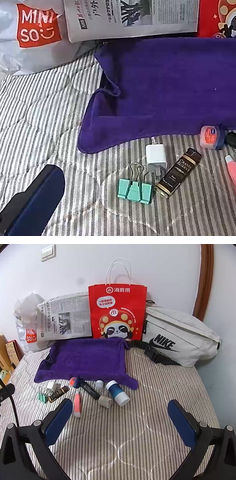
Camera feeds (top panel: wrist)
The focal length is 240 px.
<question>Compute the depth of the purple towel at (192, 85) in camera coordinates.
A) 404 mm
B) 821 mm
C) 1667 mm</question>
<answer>A)</answer>
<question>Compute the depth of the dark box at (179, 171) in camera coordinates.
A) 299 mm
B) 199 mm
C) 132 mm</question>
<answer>A)</answer>
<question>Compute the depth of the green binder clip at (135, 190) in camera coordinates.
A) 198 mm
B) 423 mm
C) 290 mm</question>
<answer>C)</answer>
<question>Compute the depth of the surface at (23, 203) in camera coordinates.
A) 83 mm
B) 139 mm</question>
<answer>A)</answer>
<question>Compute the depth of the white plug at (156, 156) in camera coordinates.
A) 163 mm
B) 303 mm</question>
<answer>B)</answer>
